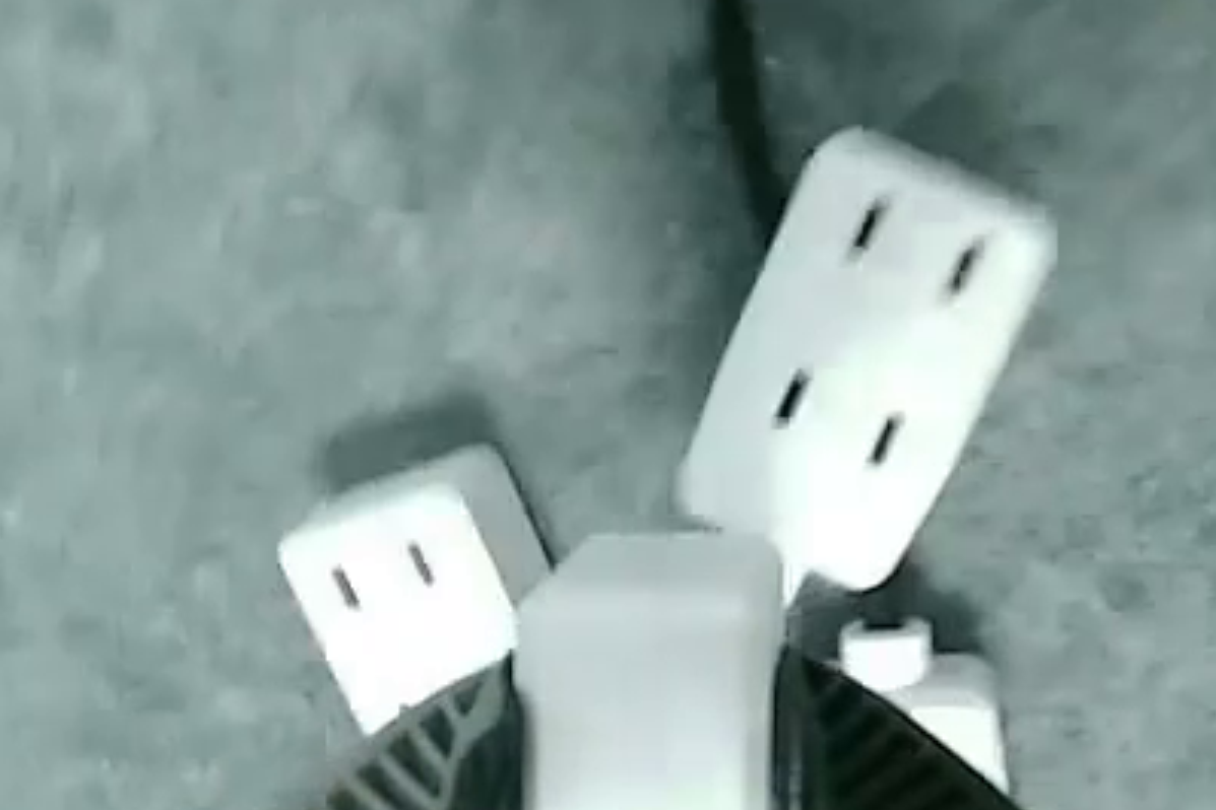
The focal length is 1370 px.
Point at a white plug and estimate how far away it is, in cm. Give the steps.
Location: (903, 275)
Edges: (740, 322), (971, 427)
Span in pixels = sqrt((971 - 740)**2 + (427 - 322)**2) = 254 px
Physical span ~ 2.9 cm
Depth = focal length * physical span / span in pixels = 1370 * 2.9 / 254 = 15.6 cm
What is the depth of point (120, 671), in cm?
22.1
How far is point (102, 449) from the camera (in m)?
0.20
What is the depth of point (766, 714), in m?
0.12
